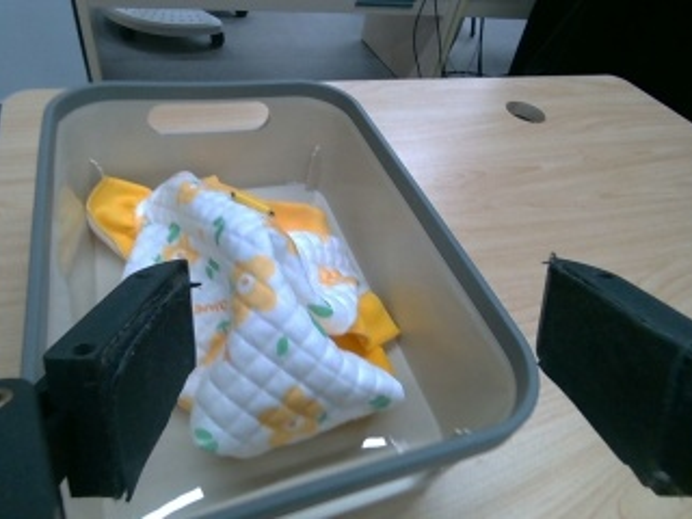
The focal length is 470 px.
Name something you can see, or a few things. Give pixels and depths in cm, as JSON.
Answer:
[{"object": "bin", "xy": [463, 282], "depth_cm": 23.5}, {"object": "cloth", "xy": [271, 325], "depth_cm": 19.1}]

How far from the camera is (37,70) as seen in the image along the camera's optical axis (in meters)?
1.219

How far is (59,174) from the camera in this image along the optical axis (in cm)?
24.3

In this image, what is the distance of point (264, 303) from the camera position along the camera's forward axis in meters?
0.193

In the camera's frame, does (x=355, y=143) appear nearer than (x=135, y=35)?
Yes

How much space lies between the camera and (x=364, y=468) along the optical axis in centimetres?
15.7

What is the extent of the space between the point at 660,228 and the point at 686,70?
0.663 m

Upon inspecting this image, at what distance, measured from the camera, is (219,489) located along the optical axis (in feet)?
0.730

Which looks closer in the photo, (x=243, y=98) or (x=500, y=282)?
(x=243, y=98)

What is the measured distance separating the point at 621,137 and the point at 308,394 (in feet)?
1.799

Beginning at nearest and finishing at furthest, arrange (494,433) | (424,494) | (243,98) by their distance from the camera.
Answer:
(494,433), (424,494), (243,98)

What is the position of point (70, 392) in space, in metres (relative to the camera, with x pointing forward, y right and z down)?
(0.061, -0.038, 0.018)

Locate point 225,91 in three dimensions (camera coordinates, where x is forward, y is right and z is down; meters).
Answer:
(0.310, -0.081, -0.112)

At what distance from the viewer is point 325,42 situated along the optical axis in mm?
1908

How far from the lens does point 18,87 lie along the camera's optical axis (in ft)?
4.044

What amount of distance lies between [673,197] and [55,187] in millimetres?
554

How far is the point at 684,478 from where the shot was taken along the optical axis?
0.236ft

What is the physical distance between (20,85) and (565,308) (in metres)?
1.551
